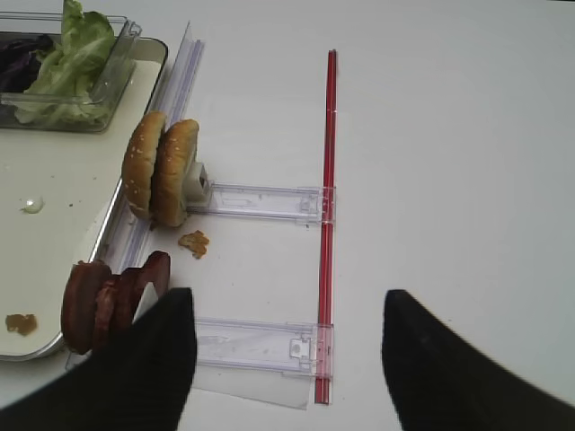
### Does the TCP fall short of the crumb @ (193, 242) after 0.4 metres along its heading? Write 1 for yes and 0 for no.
0

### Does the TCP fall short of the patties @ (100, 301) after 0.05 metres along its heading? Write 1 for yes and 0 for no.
1

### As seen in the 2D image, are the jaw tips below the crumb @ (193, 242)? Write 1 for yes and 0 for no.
1.

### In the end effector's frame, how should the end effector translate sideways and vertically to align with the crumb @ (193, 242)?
To line the gripper up with the crumb @ (193, 242) in its own frame, it should move 7.0 centimetres to the left and 7.4 centimetres down.

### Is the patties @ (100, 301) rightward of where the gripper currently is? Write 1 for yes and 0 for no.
0

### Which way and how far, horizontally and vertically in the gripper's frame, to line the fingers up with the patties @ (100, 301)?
It's 10.5 centimetres to the left and 6.8 centimetres down in the gripper's frame.

